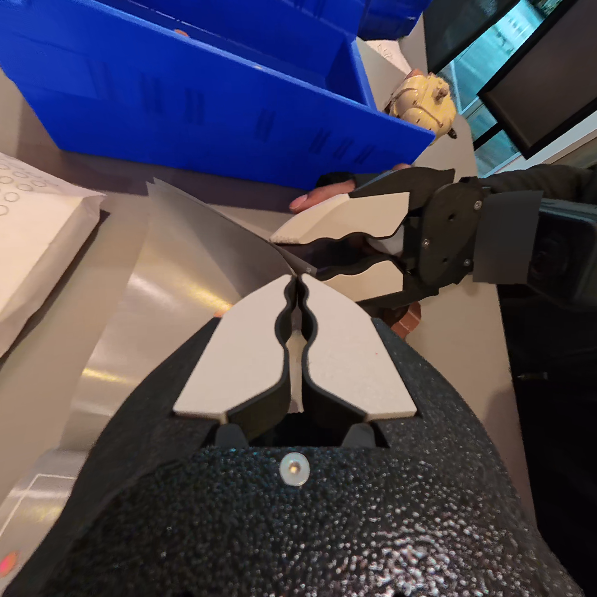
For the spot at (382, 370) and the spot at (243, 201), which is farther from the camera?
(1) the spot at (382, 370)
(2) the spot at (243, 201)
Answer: 2
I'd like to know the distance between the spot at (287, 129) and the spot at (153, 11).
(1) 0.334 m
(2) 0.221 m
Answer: 2
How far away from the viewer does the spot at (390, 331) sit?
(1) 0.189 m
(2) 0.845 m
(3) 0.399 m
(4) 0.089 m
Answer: 4
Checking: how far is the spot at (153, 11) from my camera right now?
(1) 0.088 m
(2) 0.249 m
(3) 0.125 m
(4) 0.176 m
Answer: 2
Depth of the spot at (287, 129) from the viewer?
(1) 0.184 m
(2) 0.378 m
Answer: 1
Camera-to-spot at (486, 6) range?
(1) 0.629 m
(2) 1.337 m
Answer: 1
